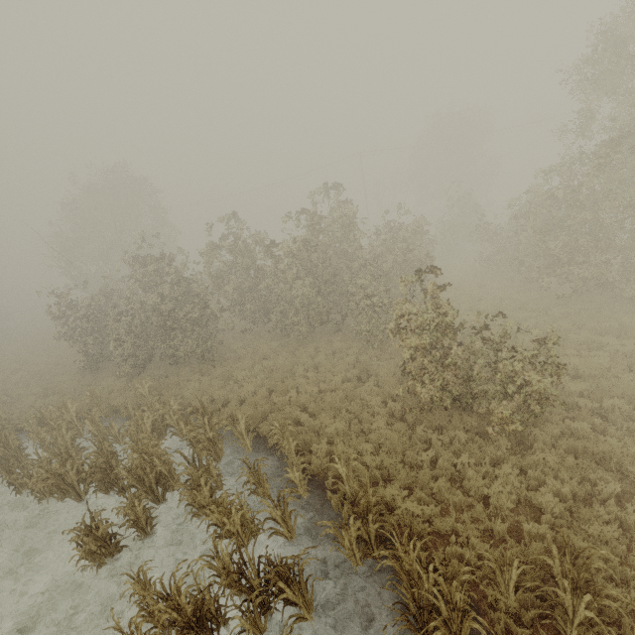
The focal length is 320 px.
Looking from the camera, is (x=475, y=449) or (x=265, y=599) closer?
(x=265, y=599)

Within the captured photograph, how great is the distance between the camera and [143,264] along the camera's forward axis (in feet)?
56.1

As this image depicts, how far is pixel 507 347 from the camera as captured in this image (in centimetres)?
827

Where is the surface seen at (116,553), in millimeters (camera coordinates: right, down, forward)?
(-4902, 5749, 7746)

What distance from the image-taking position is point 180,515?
8781mm

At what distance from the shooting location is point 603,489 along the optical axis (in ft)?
21.4

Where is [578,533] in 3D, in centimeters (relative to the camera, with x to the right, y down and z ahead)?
(496, 410, 603)

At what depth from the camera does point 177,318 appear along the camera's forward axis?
1542 cm

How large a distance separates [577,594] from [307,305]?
13644 millimetres

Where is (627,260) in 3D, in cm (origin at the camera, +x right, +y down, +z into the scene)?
(1340, -247, 1372)

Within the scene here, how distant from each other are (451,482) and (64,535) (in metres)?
10.8

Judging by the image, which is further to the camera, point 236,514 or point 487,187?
point 487,187

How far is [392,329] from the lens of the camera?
32.4 feet

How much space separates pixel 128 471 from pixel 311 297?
9.42 m

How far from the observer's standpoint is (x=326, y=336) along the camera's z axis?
1700 centimetres

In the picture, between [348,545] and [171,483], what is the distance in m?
5.75

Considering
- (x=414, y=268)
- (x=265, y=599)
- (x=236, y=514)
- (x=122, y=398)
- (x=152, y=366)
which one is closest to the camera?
(x=265, y=599)

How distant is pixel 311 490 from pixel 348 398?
3876 mm

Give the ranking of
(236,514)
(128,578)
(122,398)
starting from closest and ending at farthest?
(236,514) < (128,578) < (122,398)

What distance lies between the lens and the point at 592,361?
10.1 m

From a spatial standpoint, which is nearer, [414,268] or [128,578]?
[128,578]

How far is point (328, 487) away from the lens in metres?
8.30

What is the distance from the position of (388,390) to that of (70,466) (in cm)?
1036
